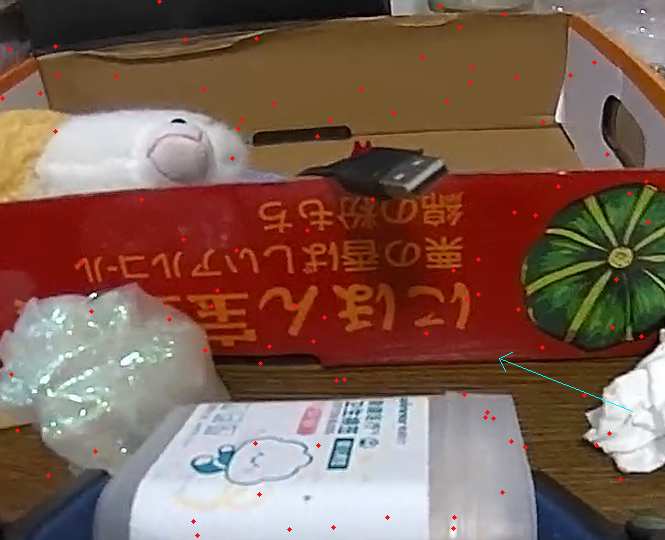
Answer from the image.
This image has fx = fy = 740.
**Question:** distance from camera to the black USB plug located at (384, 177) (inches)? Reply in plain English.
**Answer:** Roughly 7in.

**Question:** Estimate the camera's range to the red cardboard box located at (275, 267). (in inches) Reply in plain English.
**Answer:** It's about 9in away.

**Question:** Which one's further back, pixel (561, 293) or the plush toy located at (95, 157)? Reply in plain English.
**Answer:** I'd go with the plush toy located at (95, 157).

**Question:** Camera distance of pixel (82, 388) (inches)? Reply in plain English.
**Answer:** About 7in from the camera.

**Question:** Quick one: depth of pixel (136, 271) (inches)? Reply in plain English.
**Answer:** Roughly 9in from the viewpoint.

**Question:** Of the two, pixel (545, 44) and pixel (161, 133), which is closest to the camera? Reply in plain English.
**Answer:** Pixel (161, 133) is nearer the lens.

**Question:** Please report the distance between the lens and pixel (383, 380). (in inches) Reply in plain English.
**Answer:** 9in or so.

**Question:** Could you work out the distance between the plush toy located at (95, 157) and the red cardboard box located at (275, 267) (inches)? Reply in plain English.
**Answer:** I get 4in.

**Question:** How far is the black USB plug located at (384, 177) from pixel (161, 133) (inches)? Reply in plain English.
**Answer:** Estimated: 5in.

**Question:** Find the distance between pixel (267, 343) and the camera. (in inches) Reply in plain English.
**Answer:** About 9in from the camera.

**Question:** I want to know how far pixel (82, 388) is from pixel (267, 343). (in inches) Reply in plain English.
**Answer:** 3in

